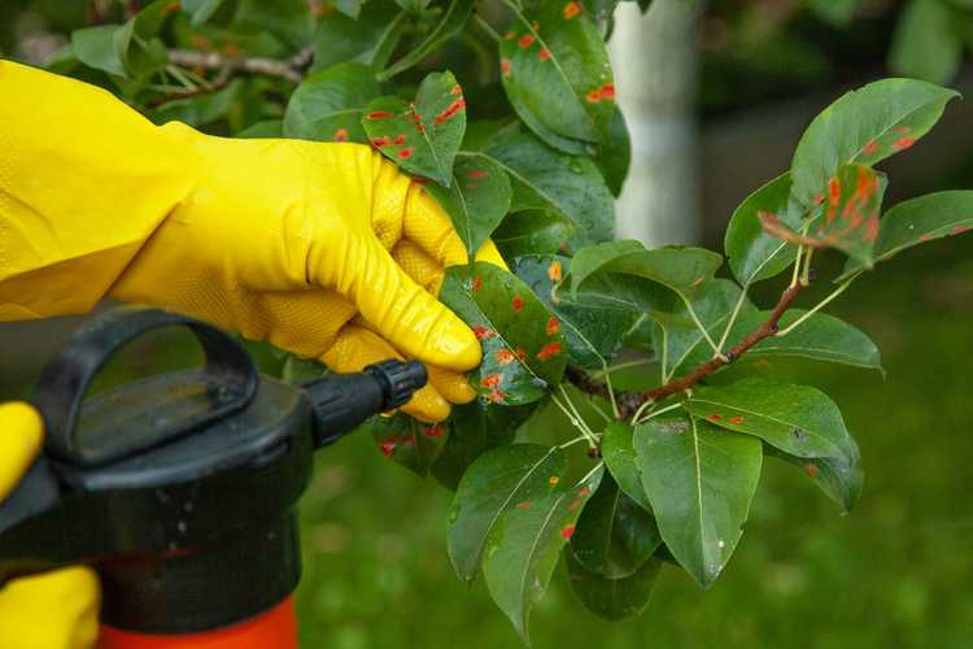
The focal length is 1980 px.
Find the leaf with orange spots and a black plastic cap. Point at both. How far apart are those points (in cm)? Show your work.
Leaf with orange spots: pixel (532, 547), depth: about 67.4 cm
Black plastic cap: pixel (398, 380), depth: about 66.4 cm
Difference across the image: about 7.3 cm
Depth difference = 67.4 - 66.4 = 1.0 cm
Total distance = sqrt(difference across the image^2 + depth difference^2) = sqrt(7.3^2 + 1.0^2) = 7.4 cm
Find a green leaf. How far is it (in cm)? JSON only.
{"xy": [798, 340], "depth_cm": 72.5}
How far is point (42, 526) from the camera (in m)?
0.59
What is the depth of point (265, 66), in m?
0.89
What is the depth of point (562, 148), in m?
0.79
